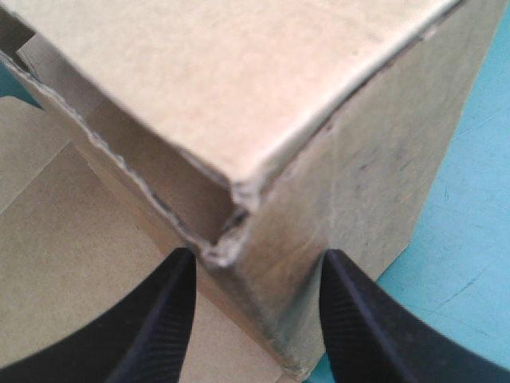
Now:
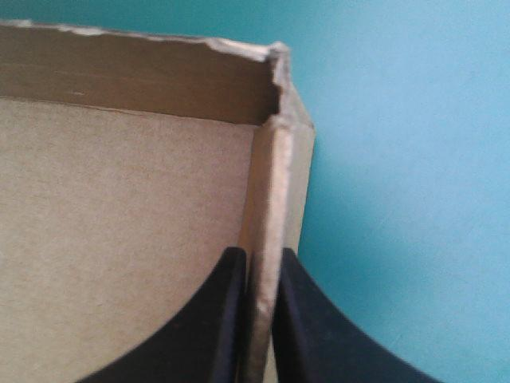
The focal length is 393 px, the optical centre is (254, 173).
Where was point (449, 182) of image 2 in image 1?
out of view
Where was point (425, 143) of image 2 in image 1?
out of view
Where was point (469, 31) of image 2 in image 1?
out of view
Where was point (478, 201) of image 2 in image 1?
out of view
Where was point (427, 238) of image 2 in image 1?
out of view
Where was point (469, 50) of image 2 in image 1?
out of view
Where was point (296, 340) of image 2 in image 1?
on the gripper
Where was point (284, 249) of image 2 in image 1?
on the gripper
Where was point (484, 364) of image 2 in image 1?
out of view
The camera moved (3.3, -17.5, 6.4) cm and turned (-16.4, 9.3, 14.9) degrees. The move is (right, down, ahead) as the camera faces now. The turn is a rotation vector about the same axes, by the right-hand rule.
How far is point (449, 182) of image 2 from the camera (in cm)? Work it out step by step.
Same point in image 1: out of view, so can't triangulate
Depth ≈ 18.0 cm
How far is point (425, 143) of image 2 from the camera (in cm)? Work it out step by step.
Same point in image 1: out of view, so can't triangulate
Depth ≈ 18.4 cm
